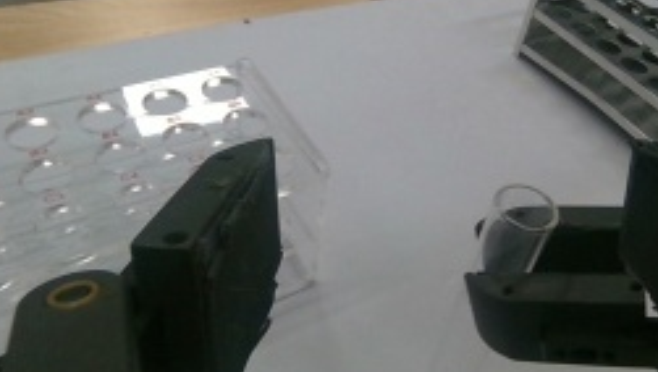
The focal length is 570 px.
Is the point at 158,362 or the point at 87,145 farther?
the point at 87,145

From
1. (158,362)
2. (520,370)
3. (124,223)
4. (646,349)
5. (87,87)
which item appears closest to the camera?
(158,362)

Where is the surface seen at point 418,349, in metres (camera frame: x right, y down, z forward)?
(0.039, 0.071, 0.246)

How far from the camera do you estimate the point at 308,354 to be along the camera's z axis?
0.24m

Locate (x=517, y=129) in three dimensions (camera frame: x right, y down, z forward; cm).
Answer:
(12.3, -3.7, 36.0)

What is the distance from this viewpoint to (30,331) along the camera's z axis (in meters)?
0.07

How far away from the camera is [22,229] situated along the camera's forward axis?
0.19 m

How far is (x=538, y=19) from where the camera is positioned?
0.39 meters

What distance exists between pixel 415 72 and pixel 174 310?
0.34m

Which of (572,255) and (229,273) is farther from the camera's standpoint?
(572,255)

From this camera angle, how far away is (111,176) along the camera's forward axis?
206mm

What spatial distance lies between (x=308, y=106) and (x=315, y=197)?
0.15 m

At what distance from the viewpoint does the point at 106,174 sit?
20.7cm

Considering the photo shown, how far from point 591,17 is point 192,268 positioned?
1.307ft

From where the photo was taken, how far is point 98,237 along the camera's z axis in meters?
0.19

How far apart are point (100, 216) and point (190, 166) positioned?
0.04m

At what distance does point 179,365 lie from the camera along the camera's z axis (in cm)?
7.5
